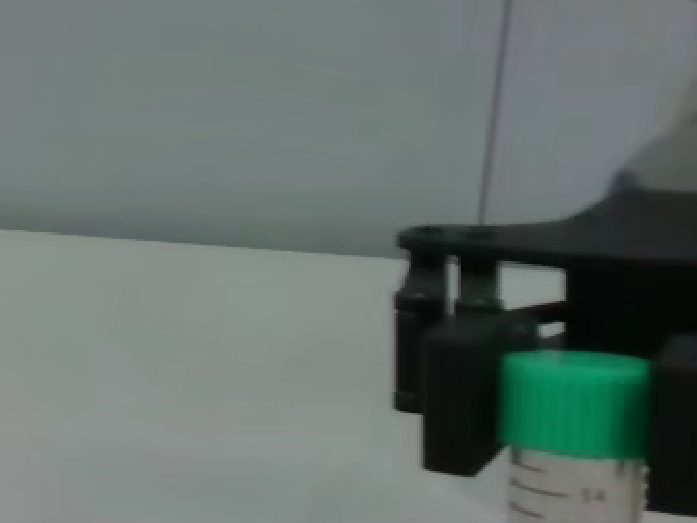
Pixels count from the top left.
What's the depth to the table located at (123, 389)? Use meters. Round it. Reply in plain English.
The distance between the lens and the table located at (123, 389) is 0.59 meters.

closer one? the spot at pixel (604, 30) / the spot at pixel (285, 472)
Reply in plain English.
Checking the spot at pixel (604, 30) against the spot at pixel (285, 472), the one with less depth is the spot at pixel (285, 472).

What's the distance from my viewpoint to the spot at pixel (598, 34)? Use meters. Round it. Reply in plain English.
The distance from the camera to the spot at pixel (598, 34) is 0.70 meters.

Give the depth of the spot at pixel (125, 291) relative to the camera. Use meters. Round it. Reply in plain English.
From the lens, the spot at pixel (125, 291) is about 0.68 meters away.

